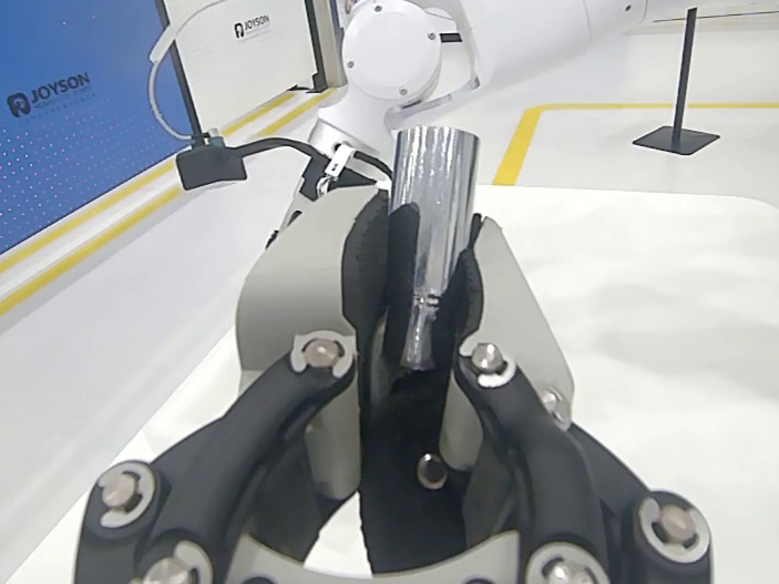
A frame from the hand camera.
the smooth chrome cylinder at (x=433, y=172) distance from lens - 11.9 cm
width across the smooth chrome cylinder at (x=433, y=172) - 1.6 cm
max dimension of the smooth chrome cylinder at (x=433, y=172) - 5.4 cm
